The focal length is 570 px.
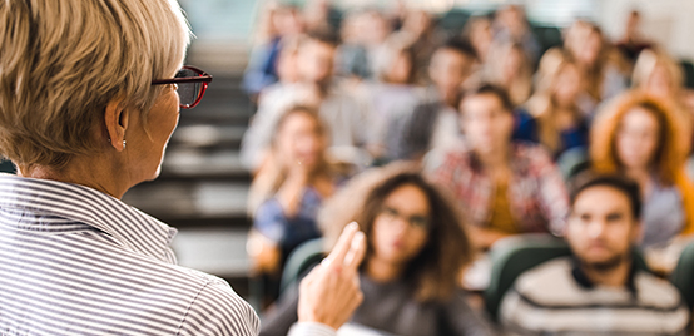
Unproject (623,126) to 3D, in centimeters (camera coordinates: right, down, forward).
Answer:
(115, -17, 237)

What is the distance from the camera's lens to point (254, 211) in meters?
2.22

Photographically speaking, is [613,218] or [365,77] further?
[365,77]

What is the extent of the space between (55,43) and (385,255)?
1.18 m

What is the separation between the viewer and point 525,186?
7.62ft

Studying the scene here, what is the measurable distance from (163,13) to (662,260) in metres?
2.00

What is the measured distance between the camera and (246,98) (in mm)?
4924

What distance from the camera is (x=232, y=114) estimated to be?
4.39 metres

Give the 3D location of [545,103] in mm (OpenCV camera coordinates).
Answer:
(1091, -355, 3137)

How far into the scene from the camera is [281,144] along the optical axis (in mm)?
2200

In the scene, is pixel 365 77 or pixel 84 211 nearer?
pixel 84 211

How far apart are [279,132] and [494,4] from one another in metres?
6.43

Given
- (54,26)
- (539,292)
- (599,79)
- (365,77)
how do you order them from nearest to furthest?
(54,26)
(539,292)
(599,79)
(365,77)

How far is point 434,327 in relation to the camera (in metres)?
1.53

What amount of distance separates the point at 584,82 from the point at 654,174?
1.38 m

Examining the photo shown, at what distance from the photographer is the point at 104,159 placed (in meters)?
0.54

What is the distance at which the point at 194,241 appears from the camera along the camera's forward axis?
289cm

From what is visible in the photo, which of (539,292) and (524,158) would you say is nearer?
(539,292)

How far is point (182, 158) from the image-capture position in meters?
3.71

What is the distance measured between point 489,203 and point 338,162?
0.63m

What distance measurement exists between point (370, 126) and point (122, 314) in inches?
114

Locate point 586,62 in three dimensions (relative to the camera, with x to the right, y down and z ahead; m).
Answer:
(1.66, -0.73, 3.95)

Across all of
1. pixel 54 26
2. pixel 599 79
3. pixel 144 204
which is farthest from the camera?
pixel 599 79
